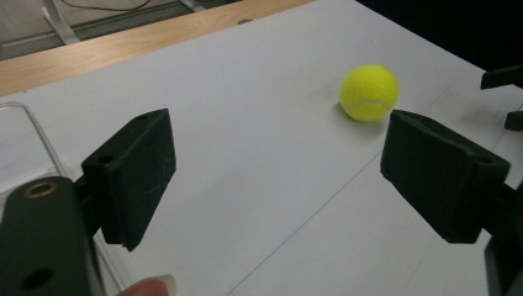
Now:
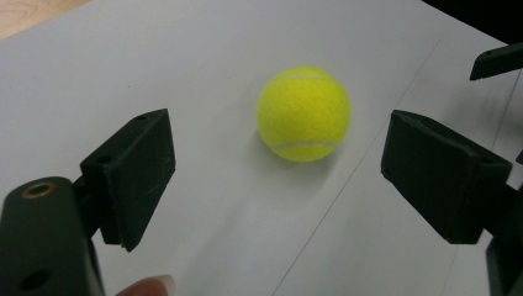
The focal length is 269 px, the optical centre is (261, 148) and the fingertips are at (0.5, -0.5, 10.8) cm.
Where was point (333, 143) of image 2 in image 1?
[387, 106]
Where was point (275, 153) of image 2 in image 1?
[347, 113]
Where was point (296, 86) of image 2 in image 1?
[369, 70]
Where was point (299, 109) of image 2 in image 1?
[370, 81]
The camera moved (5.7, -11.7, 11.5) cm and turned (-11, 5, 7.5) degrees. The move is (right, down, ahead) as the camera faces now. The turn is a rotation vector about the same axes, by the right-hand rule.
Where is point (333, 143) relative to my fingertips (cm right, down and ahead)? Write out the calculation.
Same point in image 1: (387, 106)
Lens distortion: small
Without the rotation = (387, 106) rotated by (11, -5, -7.5) degrees = (355, 38)
Disparity in y = 38 - 143 = -105 px
Pixels from centre = 38 - 148 = -110 px
Depth = (focal length · move down - pixels from centre · move ahead) / disparity = (269 · (-11.7) - (-110) · 11.5) / (-105) = (-3147.3 - (-1265)) / (-105) = -1882.3 / (-105) = 17.9 cm
Right of the camera = (x - centre x) · depth / focal length = (333 - 261) · 17.9 / 269 = 4.8 cm
Down from the camera = (y - centre y) · depth / focal length = (143 - 148) · 17.9 / 269 = -0.3 cm
Offset = (right, down, depth) - fingertips = (4.8, -0.3, 17.9) - (0.5, -0.5, 10.8) = (4.3, 0.2, 7.1) cm
Is that point where the fingertips would close? no
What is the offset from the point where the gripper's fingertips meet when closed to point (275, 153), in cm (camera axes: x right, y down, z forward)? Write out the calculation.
Same point in image 1: (347, 113)
Lens distortion: small
Without the rotation = (347, 113) rotated by (11, -5, -7.5) degrees = (316, 50)
Disparity in y = 50 - 153 = -103 px
Pixels from centre = 50 - 148 = -98 px
Depth = (focal length · move down - pixels from centre · move ahead) / disparity = (269 · (-11.7) - (-98) · 11.5) / (-103) = (-3147.3 - (-1127)) / (-103) = -2020.3 / (-103) = 19.6 cm
Right of the camera = (x - centre x) · depth / focal length = (275 - 261) · 19.6 / 269 = 1.0 cm
Down from the camera = (y - centre y) · depth / focal length = (153 - 148) · 19.6 / 269 = 0.4 cm
Offset = (right, down, depth) - fingertips = (1.0, 0.4, 19.6) - (0.5, -0.5, 10.8) = (0.5, 0.9, 8.8) cm
Is that point where the fingertips would close? no
